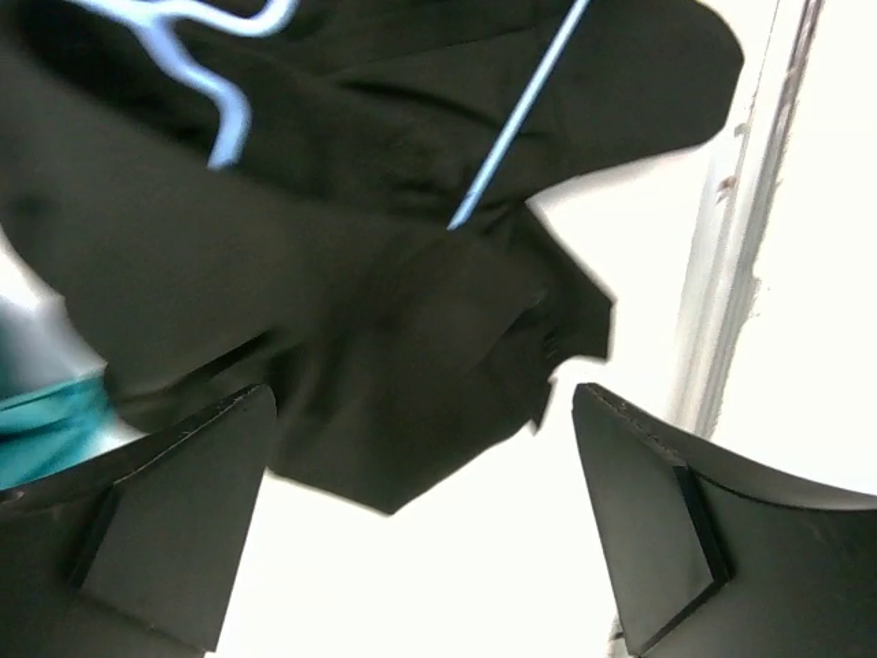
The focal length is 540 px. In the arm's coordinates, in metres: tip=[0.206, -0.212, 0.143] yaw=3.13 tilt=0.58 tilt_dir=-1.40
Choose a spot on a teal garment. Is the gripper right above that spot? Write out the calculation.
Teal garment: pixel (50, 425)
Spot straight below the gripper: (453, 309)
Gap right in the image ≈ -0.233 m
Gap up in the image ≈ -0.079 m
Image right, in the arm's axes = (cos(yaw), sin(yaw)) = (cos(3.13), sin(3.13)) = (-1.000, 0.012)
Image up, in the arm's axes = (-sin(yaw), cos(yaw)) = (-0.012, -1.000)
Move = gap right · image right + gap up · image up = -0.233 · (-1.000, 0.012) + (-0.079) · (-0.012, -1.000) = (0.234, 0.076) m
Goal = tip + move = (0.206, -0.212) + (0.234, 0.076) = (0.440, -0.136) m
Length of the move = √(0.234² + 0.076²) = 0.246 m
Lined up (within 0.02 m)? 0.246 ≥ 0.02, so no
